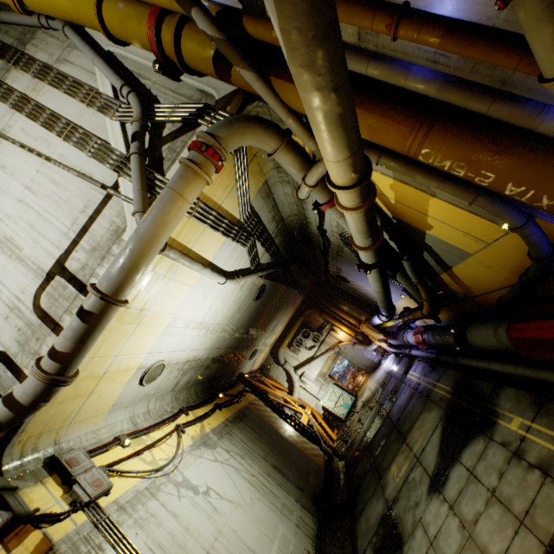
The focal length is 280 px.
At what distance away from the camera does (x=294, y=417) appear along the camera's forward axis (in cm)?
1633

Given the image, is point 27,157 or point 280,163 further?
point 27,157

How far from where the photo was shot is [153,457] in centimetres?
716

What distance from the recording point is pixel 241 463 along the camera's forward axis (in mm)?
9133

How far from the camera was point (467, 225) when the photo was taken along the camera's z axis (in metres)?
5.04

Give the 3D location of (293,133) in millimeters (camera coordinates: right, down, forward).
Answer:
(328, -2933, 5672)

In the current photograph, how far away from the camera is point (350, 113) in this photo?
9.53 feet

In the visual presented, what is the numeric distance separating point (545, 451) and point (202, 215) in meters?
7.02

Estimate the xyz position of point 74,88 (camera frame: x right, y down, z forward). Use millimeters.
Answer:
(-4606, -4272, 6285)

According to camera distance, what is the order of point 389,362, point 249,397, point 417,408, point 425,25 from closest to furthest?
1. point 425,25
2. point 417,408
3. point 249,397
4. point 389,362

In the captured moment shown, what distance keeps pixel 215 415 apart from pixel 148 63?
11.3 m

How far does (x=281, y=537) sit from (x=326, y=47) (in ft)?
33.0

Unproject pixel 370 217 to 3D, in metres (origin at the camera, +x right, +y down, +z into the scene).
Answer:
(1.55, -0.99, 4.60)

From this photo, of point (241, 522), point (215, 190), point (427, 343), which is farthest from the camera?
point (427, 343)

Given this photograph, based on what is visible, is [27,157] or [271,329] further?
[271,329]

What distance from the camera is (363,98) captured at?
3.82 meters

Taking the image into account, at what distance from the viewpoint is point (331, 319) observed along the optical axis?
21.1 metres

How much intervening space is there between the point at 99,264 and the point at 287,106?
441cm

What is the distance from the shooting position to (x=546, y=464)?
4004 millimetres

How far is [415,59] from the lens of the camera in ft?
11.4

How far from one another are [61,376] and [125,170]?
12.5ft

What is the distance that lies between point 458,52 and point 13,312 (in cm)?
796

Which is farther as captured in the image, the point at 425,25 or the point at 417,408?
the point at 417,408
